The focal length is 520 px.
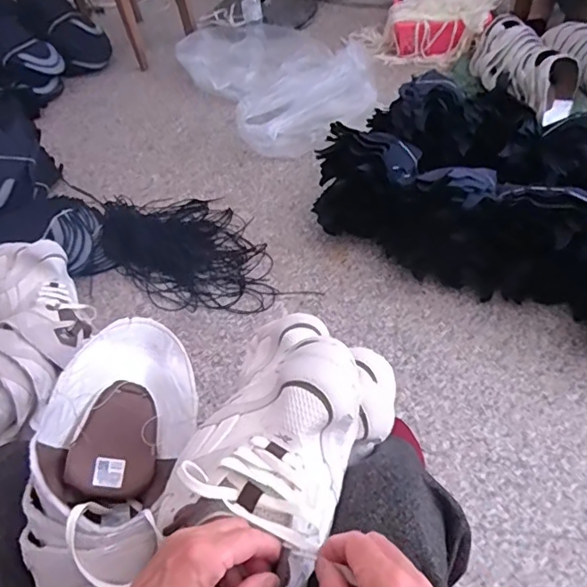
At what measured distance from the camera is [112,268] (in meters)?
1.241

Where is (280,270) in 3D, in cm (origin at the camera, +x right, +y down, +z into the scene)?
(-3.0, -5.2, 118.9)

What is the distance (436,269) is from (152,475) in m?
0.762

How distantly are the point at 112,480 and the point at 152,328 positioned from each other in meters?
0.157

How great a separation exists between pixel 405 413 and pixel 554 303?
0.397 m

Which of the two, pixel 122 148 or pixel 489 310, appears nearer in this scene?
pixel 489 310

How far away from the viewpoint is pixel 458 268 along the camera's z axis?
106.5 cm

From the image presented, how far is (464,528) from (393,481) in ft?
0.283

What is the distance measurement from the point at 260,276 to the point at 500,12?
114.0 cm

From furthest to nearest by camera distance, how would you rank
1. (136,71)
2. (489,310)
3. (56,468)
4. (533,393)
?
(136,71)
(489,310)
(533,393)
(56,468)

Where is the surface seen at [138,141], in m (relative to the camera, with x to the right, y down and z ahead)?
(-0.462, -0.454, 1.545)

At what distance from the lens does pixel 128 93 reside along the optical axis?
5.518 feet

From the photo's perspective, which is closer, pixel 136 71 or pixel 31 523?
pixel 31 523

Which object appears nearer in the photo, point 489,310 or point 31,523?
point 31,523

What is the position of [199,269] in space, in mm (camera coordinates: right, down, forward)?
(-218, -55, 1201)

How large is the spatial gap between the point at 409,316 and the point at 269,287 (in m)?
0.313

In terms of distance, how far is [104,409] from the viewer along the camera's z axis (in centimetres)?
50.9

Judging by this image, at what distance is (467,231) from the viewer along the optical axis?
3.370ft

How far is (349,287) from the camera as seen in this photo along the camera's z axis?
1152 millimetres

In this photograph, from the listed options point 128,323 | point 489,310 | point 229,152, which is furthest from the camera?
point 229,152

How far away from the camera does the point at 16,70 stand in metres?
1.641

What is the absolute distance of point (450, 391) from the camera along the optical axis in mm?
985

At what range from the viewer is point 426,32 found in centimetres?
160.7
